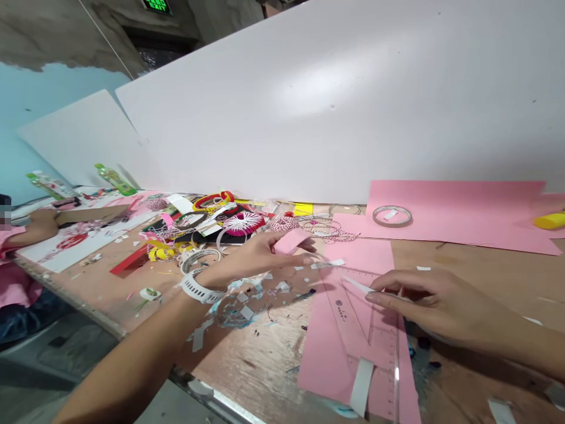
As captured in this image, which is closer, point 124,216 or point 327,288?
point 327,288

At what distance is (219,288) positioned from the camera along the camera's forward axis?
258 mm

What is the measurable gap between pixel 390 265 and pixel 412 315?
0.16 metres

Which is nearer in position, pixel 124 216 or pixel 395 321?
pixel 395 321

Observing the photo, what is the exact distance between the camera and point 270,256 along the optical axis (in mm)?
265

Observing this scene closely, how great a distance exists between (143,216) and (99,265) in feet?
0.92

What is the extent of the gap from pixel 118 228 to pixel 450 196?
101.1cm

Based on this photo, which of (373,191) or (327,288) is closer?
(327,288)

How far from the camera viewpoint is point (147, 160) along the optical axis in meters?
1.07

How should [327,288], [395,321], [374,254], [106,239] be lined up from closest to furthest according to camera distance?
[395,321] < [327,288] < [374,254] < [106,239]

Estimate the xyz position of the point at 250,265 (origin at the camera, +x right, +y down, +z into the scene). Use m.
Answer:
(-0.045, 0.100, 0.259)

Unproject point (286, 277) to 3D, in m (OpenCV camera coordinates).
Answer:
(0.008, 0.167, 0.353)

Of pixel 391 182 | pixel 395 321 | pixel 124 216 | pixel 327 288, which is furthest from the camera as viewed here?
pixel 124 216

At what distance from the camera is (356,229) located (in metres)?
0.43

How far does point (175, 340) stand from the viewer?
0.24 metres

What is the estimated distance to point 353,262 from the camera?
13.82 inches

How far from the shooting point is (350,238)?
0.41 meters

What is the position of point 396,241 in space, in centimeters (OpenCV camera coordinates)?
(24.0, 8.3, 37.5)

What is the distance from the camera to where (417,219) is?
0.41 meters

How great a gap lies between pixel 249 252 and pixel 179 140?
3.410 ft

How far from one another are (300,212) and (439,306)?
0.39 metres

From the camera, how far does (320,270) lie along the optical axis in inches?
13.70

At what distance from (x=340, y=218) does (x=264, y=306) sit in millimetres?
303
